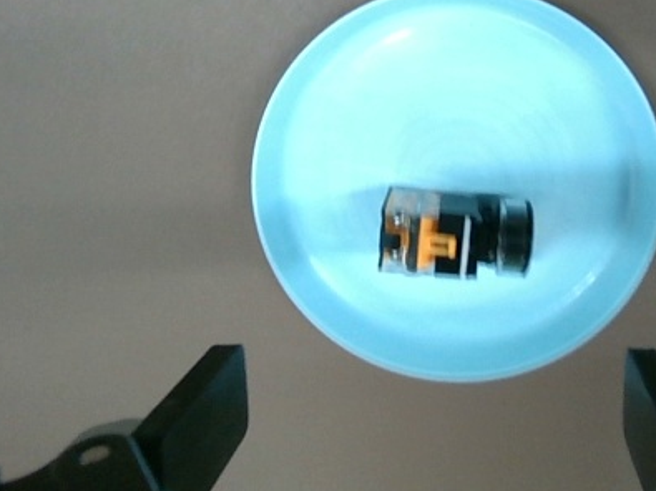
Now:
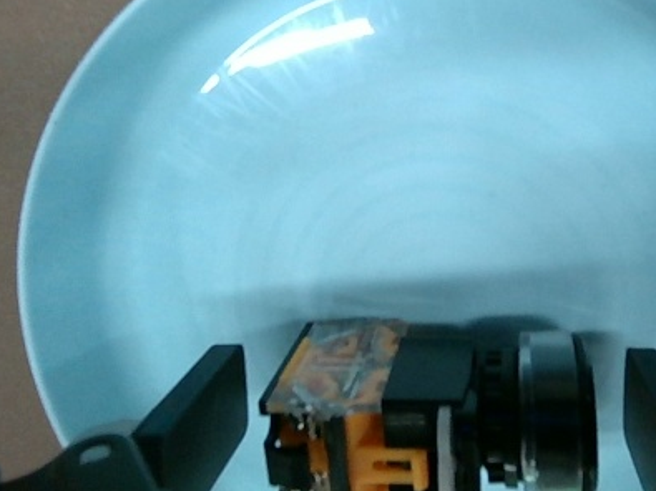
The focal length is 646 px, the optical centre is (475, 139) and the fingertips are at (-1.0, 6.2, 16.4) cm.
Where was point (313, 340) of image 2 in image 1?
[396, 193]
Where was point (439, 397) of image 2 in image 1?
[466, 213]
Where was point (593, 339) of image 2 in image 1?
[534, 209]
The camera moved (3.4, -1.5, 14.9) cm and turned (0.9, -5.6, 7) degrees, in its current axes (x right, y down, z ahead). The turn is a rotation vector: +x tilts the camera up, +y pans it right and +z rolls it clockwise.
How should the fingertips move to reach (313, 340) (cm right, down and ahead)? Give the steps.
In image 1: (396, 193)
Lens distortion: small
With the camera's turn undone = (396, 193) rotated by (-0.9, 5.6, -7) degrees = (467, 208)
Shift in x = 467 - 313 = 154 px
Pixels from centre = 467 - 475 = -8 px
Depth = (focal length * move right - pixels from centre * move ahead) / shift = (646 * 3.4 - (-8) * 14.9) / 154 = (2196.4 - (-119.2)) / 154 = 2315.6 / 154 = 15.0 cm
Right of the camera = (x - centre x) * depth / focal length = (313 - 475) * 15.0 / 646 = -3.8 cm
Down from the camera = (y - centre y) * depth / focal length = (340 - 139) * 15.0 / 646 = 4.7 cm
Offset = (right, down, depth) - fingertips = (-3.8, 4.7, 15.0) - (-1.0, 6.2, 16.4) = (-2.8, -1.5, -1.4) cm
Is that point where the fingertips would close? maybe
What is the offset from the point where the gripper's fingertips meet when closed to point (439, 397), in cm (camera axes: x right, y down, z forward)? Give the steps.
In image 1: (466, 213)
Lens distortion: small
With the camera's turn undone = (466, 213) rotated by (-0.9, 5.6, -7) degrees = (539, 220)
Shift in y = 220 - 397 = -177 px
Pixels from centre = 220 - 139 = 81 px
Depth = (focal length * move down - pixels from centre * move ahead) / shift = (646 * (-1.5) - 81 * 14.9) / (-177) = (-969 - 1206.9) / (-177) = -2175.9 / (-177) = 12.3 cm
Right of the camera = (x - centre x) * depth / focal length = (439 - 475) * 12.3 / 646 = -0.7 cm
Down from the camera = (y - centre y) * depth / focal length = (397 - 139) * 12.3 / 646 = 4.9 cm
Offset = (right, down, depth) - fingertips = (-0.7, 4.9, 12.3) - (-1.0, 6.2, 16.4) = (0.3, -1.3, -4.1) cm
Is that point where the fingertips would close? maybe
